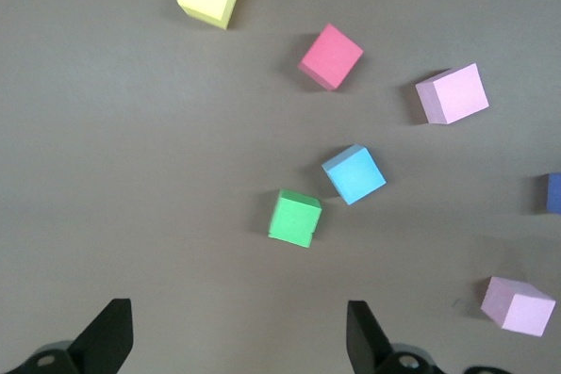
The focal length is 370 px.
**How big is the gap between the gripper tips and the pink foam cube seen at (333, 54)?
Options: 2043mm | 1191mm | 695mm | 405mm**
405mm

**How far is the light blue cube seen at (354, 174) from the end of the gripper fingers?
Options: 112mm | 206mm | 380mm**
380mm

**How far do the fingertips need to slide left or right to match up with the green cube seen at (298, 211)?
Options: right: 61mm | left: 61mm**
right: 61mm

**Camera distance of the green cube seen at (298, 211)?
Options: 883mm | 520mm**
520mm

